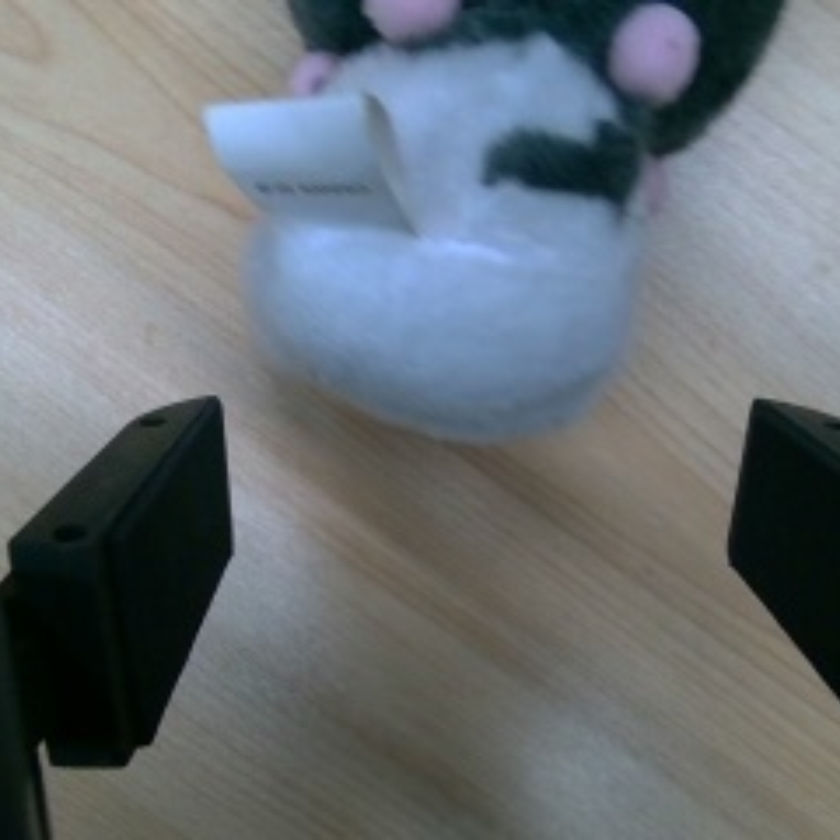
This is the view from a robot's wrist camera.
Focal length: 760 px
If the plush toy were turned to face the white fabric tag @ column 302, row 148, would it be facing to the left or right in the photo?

left

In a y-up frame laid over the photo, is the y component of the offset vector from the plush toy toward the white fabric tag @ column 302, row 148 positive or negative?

positive

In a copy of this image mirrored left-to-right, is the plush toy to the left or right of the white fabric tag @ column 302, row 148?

left

